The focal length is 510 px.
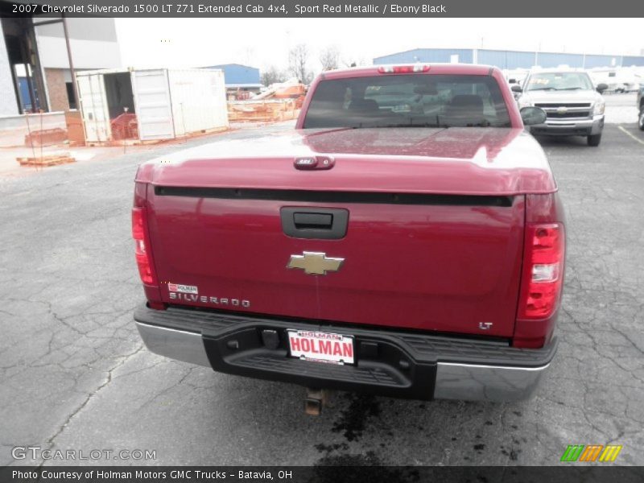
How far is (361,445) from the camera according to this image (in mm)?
2766

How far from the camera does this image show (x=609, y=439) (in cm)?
270

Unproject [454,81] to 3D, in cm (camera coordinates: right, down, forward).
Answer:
(108, -130, 418)

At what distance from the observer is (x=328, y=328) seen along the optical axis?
7.83 ft

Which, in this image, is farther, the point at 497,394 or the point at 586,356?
the point at 586,356

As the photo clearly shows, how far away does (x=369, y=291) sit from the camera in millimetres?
2258

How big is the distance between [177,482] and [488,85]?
3600mm

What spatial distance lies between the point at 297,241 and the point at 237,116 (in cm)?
3073

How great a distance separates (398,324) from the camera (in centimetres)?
229

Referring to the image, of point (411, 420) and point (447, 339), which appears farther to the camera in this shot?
point (411, 420)

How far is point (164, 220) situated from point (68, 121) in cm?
2232

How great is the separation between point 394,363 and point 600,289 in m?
3.17

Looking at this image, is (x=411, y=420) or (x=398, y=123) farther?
(x=398, y=123)

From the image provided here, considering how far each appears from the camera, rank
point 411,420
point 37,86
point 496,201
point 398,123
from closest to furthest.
point 496,201 < point 411,420 < point 398,123 < point 37,86

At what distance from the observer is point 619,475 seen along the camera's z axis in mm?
2463

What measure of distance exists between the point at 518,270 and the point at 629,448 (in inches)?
53.3

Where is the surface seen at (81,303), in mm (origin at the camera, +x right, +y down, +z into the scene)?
(-2234, 580, 4758)

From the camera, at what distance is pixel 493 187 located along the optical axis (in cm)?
198

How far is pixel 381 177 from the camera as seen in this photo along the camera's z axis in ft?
6.98

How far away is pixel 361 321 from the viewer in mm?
2342

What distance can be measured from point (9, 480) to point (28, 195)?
29.9 feet

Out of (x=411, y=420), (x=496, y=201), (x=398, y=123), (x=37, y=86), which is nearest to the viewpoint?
(x=496, y=201)

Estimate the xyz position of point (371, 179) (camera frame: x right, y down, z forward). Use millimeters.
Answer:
(207, -261, 2139)
